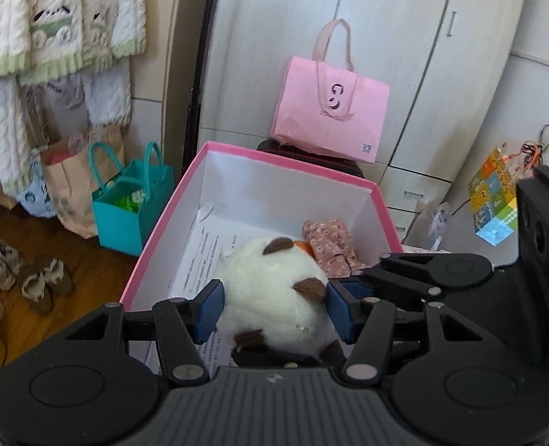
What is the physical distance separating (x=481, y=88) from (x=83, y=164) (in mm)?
1419

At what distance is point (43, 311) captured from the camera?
2.549 ft

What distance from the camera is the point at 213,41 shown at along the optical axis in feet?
2.501

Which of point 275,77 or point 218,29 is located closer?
point 218,29

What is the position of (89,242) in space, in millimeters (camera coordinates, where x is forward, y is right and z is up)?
(1053, -763, -85)

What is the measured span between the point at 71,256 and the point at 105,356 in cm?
120.9

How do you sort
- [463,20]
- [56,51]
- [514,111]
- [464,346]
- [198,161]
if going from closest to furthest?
[464,346] < [198,161] < [56,51] < [463,20] < [514,111]

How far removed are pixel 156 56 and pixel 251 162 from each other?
2.768 feet

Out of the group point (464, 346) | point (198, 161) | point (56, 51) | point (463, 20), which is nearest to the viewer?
point (464, 346)

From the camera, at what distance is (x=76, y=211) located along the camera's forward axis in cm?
83.1

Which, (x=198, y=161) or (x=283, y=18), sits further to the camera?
(x=283, y=18)

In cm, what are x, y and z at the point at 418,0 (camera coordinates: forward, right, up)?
(65.0, 45.9, 70.0)

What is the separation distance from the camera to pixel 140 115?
1013 mm

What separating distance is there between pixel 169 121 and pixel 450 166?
115.1cm

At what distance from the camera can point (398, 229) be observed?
1264 millimetres

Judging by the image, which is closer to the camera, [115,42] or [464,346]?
[464,346]

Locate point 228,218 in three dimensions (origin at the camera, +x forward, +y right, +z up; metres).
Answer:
(0.373, -0.058, 0.006)

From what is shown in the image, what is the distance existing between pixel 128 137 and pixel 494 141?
4.763 feet

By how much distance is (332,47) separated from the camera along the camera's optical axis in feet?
2.557

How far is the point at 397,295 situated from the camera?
0.161 meters

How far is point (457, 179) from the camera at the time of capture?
3.538 ft

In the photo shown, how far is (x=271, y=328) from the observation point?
0.139 m

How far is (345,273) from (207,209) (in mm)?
183
